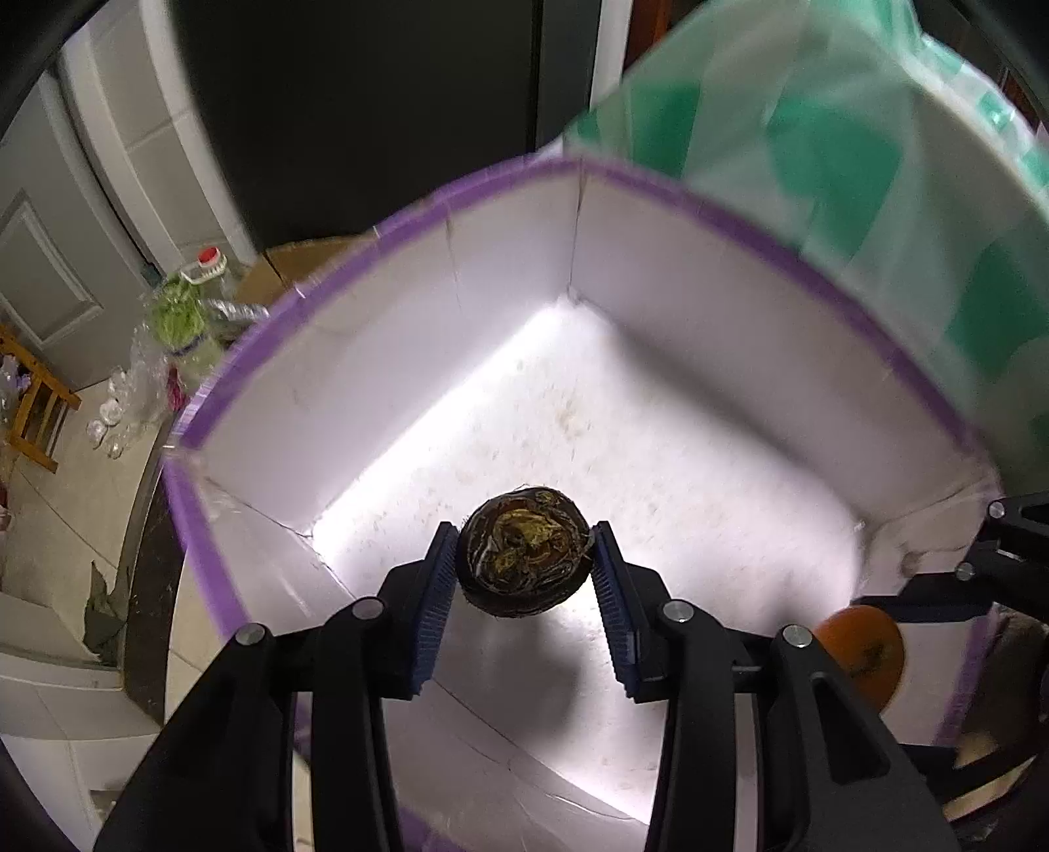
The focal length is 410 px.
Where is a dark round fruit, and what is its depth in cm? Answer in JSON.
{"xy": [522, 557], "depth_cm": 10.4}
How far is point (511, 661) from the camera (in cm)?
17.1
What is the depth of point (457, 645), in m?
0.173
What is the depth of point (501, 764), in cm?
12.9
